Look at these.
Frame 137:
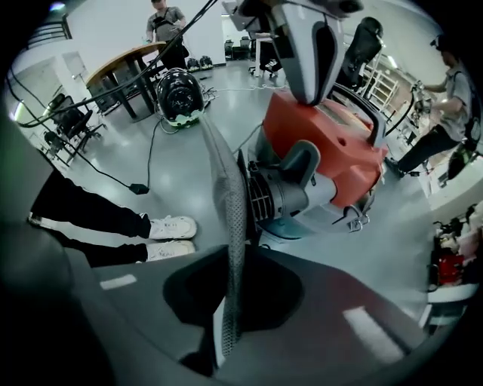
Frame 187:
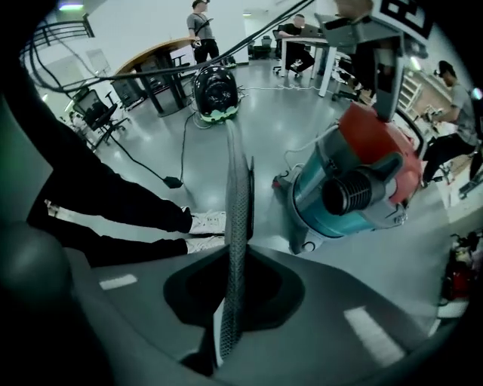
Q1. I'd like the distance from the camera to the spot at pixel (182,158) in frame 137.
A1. The spot at pixel (182,158) in frame 137 has a depth from the camera of 63.9 cm.

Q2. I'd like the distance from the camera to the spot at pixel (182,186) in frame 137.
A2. From where the picture was taken, the spot at pixel (182,186) in frame 137 is about 55.8 cm away.

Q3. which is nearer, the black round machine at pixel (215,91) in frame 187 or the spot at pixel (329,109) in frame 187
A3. For the black round machine at pixel (215,91) in frame 187 versus the spot at pixel (329,109) in frame 187, closer to the camera is the black round machine at pixel (215,91) in frame 187.

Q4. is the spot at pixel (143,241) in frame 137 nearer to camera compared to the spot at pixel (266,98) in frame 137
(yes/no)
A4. Yes

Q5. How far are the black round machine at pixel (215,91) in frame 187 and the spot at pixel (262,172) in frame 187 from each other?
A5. The segment joining the black round machine at pixel (215,91) in frame 187 and the spot at pixel (262,172) in frame 187 has a length of 57.1 cm.

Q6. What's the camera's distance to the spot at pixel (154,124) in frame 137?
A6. From the lens, the spot at pixel (154,124) in frame 137 is about 84.5 cm away.

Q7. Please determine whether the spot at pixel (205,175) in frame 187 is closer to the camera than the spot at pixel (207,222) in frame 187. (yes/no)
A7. No

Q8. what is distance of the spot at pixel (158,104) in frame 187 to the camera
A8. The distance from the camera to the spot at pixel (158,104) in frame 187 is 105.0 cm.

